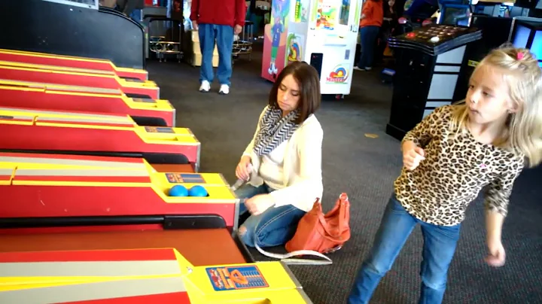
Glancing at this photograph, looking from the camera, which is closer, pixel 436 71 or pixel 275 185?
pixel 275 185

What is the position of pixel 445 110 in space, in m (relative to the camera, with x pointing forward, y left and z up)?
(1.41, -0.56, 0.13)

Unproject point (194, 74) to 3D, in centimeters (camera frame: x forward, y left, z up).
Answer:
(652, 114, 116)

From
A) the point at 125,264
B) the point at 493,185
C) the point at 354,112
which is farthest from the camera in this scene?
the point at 354,112

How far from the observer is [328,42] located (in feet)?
17.3

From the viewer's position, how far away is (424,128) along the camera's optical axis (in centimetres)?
146

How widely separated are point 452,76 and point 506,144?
9.57 ft

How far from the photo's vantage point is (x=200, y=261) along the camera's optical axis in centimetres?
94

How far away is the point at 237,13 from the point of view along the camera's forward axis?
5027mm

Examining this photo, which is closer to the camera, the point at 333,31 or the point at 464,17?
the point at 464,17

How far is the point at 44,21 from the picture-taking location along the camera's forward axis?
8.66ft

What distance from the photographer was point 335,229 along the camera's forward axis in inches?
83.3

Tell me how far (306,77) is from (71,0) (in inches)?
69.1

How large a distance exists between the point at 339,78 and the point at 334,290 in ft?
13.1

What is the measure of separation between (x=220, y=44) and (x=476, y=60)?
8.99ft

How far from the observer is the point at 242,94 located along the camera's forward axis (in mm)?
5484

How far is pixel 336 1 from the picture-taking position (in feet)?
17.3

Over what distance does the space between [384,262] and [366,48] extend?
7324 millimetres

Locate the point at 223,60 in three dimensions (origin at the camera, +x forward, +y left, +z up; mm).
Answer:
(5184, 566, 1082)

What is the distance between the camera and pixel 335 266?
206 cm

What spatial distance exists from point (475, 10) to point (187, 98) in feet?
10.4

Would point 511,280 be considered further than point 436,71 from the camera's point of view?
No

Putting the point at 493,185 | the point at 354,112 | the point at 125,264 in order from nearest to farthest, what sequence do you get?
the point at 125,264 < the point at 493,185 < the point at 354,112
